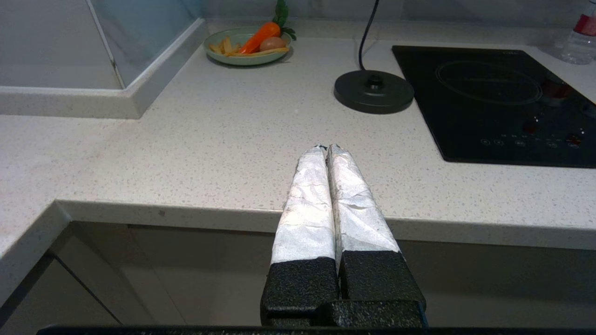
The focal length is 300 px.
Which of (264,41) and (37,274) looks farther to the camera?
(264,41)

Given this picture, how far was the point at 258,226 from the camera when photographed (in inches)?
14.29

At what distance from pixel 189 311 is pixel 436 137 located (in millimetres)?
530

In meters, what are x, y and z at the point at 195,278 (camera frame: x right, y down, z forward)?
(-0.164, 0.172, 0.488)

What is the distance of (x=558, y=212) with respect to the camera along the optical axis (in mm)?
346

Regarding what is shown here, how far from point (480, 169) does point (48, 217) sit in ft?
1.76

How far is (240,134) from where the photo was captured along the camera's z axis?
456 mm

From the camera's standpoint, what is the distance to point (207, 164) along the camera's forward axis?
405 millimetres

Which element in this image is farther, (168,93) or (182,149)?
(168,93)

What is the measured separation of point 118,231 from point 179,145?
0.465ft

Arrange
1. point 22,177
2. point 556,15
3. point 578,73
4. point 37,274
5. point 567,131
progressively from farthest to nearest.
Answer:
point 556,15, point 578,73, point 567,131, point 22,177, point 37,274

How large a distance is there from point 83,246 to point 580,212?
2.047 ft

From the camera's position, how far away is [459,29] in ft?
2.47

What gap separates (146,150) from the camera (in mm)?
425

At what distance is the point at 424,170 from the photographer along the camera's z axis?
1.312 ft

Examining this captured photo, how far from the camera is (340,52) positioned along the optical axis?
70.0 cm

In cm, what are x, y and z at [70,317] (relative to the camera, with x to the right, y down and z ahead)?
(-30.6, 19.8, 41.0)

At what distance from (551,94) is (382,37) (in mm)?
379

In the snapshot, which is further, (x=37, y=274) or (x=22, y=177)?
(x=22, y=177)

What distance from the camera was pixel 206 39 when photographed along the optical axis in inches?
26.96

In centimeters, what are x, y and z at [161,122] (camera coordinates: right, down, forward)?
(-21.2, -7.6, 47.7)

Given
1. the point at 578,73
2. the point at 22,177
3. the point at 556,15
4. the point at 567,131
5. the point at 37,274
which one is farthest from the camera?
the point at 556,15

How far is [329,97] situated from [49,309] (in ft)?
1.65
